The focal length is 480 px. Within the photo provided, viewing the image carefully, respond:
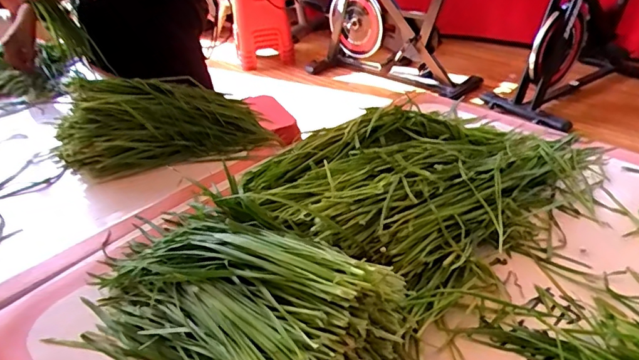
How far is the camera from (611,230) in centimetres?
56.6

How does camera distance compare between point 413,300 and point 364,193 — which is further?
point 364,193

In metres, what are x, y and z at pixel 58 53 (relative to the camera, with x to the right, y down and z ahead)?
(-0.605, -0.293, 1.104)

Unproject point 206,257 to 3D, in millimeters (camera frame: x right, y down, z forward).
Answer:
(-108, 74, 454)

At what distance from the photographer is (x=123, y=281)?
522mm

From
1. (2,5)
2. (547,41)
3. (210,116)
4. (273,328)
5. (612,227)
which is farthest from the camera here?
(547,41)

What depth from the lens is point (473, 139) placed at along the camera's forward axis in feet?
2.310

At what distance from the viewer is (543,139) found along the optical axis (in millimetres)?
741

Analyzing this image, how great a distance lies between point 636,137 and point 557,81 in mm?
461

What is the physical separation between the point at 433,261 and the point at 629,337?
18.3 centimetres

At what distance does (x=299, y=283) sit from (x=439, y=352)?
157 millimetres

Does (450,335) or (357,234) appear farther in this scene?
(357,234)

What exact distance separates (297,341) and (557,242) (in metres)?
0.351

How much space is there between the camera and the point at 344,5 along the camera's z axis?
268.0cm

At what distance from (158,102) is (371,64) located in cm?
214.4

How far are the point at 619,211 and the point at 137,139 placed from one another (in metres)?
0.676

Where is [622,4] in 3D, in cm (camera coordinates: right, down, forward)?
(153.0, -88.4, 240.4)

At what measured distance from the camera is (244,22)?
2.653 m

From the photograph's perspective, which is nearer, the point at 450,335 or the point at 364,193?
the point at 450,335

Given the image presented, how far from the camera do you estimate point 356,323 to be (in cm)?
37.0

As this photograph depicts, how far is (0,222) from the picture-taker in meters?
0.656

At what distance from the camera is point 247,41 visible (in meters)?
2.796

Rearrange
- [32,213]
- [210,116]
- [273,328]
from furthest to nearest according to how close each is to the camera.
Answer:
[210,116] → [32,213] → [273,328]
